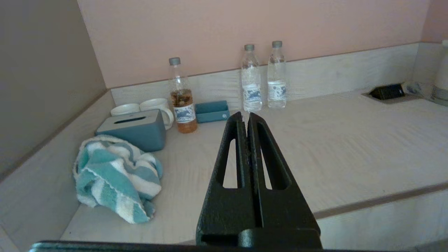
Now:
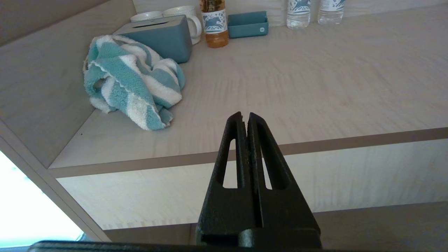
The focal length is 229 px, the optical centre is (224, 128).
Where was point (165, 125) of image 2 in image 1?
[149, 218]
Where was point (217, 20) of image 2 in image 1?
[187, 112]
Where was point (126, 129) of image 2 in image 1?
[113, 223]
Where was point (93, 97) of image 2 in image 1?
[81, 194]
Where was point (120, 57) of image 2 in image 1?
[111, 163]
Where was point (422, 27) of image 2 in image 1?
[342, 112]
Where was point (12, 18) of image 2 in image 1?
[23, 142]
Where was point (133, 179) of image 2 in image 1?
out of view
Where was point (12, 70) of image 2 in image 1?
[20, 188]
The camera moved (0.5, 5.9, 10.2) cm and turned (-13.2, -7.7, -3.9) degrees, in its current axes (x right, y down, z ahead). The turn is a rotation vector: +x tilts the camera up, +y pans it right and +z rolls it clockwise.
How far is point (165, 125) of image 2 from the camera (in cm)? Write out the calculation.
Same point in image 1: (149, 218)
Lens distortion: small
Corrected for the turn = (149, 218) rotated by (13.2, 7.7, 3.9) degrees = (181, 156)
Shift in y = 156 - 125 = 31 px
Pixels from centre = 156 - 128 = 28 px
Depth = (focal length * move down - pixels from centre * move ahead) / shift = (229 * 5.9 - 28 * 10.2) / 31 = (1351.1 - 285.6) / 31 = 1065.5 / 31 = 34.4 cm
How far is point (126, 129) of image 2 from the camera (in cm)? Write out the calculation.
Same point in image 1: (113, 223)
Lens distortion: small
Corrected for the turn = (113, 223) rotated by (13.2, 7.7, 3.9) degrees = (150, 157)
Shift in y = 157 - 129 = 28 px
Pixels from centre = 157 - 128 = 29 px
Depth = (focal length * move down - pixels from centre * move ahead) / shift = (229 * 5.9 - 29 * 10.2) / 28 = (1351.1 - 295.8) / 28 = 1055.3 / 28 = 37.7 cm
